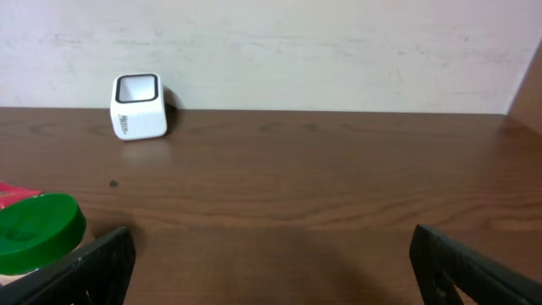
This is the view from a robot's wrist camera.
**Looking down the gripper's axis, how far ahead of the tips is the green lid?
1) 10cm
2) 4cm**
1)

**Which way must you shift to be aligned with the green lid: left or right?
1) left
2) right**
1)

